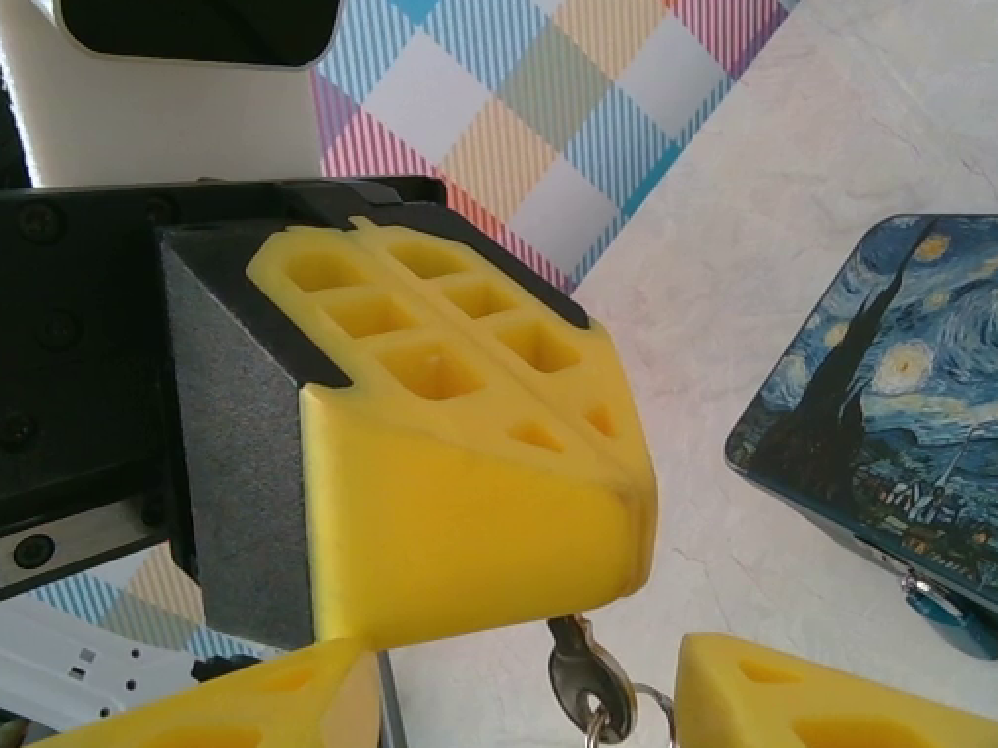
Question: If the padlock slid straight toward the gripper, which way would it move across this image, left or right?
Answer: Left.

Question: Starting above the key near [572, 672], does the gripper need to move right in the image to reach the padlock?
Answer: Yes.

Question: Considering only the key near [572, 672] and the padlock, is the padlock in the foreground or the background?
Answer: The background.

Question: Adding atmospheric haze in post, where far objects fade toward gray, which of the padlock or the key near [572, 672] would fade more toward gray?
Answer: The padlock.

